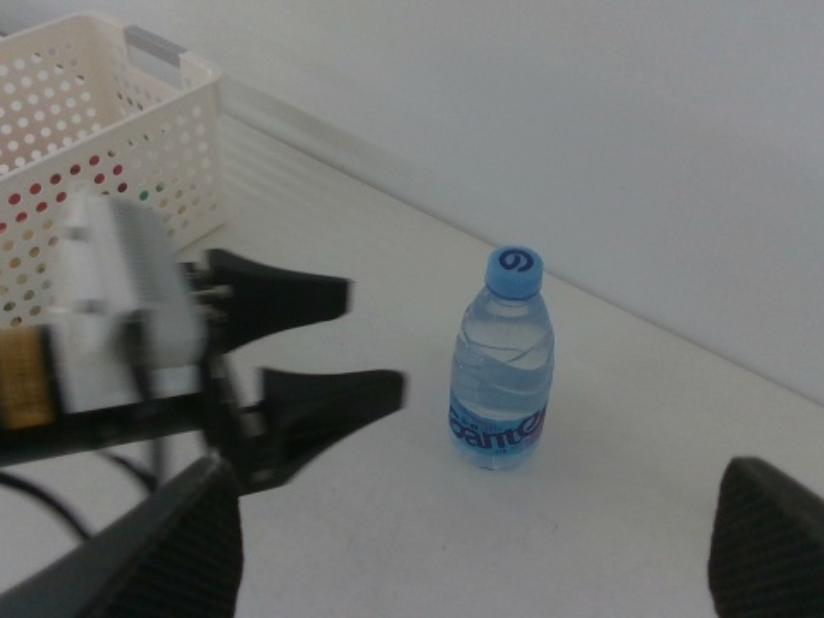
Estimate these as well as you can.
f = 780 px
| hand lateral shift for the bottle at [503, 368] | 3 cm right. |
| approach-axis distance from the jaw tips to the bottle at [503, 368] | 31 cm. |
